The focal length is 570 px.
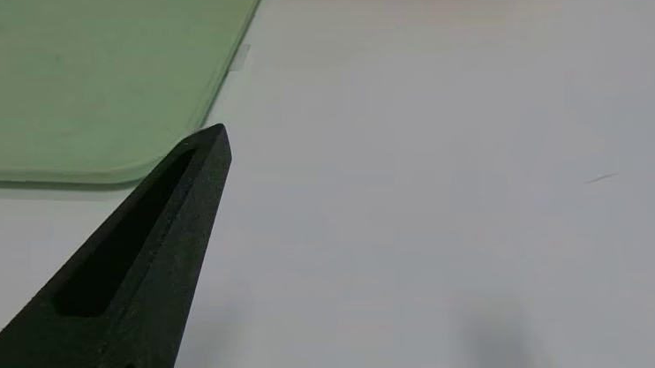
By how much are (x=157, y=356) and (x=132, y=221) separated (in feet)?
0.069

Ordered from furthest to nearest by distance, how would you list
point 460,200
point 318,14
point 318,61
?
point 318,14, point 318,61, point 460,200

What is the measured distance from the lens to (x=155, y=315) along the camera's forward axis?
87mm

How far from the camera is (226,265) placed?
237 mm

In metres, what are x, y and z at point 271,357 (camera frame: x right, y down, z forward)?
(-0.019, 0.060, 0.205)

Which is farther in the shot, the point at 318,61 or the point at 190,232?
the point at 318,61

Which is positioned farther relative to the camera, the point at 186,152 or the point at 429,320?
the point at 429,320

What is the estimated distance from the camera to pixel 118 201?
0.878 ft

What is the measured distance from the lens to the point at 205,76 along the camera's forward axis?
335 mm

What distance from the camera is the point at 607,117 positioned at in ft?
0.953

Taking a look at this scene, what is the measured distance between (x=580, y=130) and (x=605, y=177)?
1.48 inches

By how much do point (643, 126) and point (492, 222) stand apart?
0.373ft

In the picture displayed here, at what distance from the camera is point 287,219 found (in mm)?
252

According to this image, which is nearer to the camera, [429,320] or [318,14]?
[429,320]

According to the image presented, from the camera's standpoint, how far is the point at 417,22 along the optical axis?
376 millimetres

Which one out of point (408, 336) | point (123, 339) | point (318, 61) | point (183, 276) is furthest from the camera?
point (318, 61)

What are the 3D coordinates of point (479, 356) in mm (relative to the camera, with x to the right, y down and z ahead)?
(53, 60, 197)

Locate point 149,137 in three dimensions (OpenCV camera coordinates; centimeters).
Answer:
(-8.7, -2.4, 29.7)

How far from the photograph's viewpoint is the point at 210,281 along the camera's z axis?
0.759 feet

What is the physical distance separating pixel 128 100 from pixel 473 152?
0.609 feet

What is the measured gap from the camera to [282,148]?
288mm

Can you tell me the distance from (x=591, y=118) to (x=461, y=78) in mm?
77

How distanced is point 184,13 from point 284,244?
0.718ft
